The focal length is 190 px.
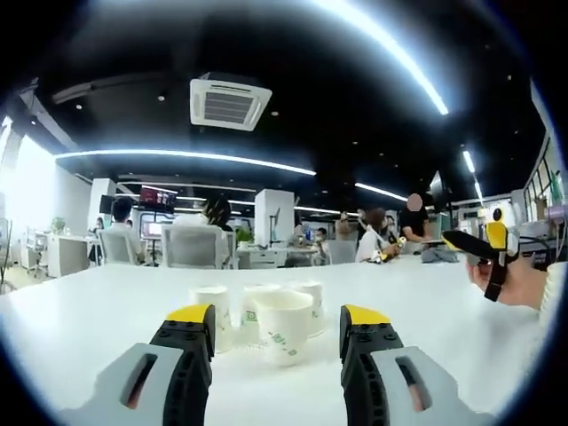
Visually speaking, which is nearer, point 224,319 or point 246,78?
point 224,319

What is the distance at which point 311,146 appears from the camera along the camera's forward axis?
3.254 metres

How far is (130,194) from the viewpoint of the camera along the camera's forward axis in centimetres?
488.9

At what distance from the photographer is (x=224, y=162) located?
424.8cm

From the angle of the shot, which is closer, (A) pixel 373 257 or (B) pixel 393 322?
(B) pixel 393 322

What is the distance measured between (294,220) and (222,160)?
9.866ft

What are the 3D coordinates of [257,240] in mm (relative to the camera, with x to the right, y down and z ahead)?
(-760, 560, 6006)

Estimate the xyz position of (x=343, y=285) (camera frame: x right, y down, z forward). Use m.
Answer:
(0.210, 0.214, 0.595)

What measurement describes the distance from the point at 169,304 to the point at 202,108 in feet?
7.862

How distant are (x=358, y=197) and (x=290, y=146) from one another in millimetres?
3076

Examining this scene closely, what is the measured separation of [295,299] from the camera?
0.719 feet

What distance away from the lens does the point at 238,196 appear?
6218 millimetres

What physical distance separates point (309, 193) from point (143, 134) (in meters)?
5.018

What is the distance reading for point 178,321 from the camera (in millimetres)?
79

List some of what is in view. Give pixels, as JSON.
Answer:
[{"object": "table", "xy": [80, 311]}]

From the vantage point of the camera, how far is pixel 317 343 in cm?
22.7

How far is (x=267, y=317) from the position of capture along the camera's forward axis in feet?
0.551

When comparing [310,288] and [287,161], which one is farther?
[287,161]
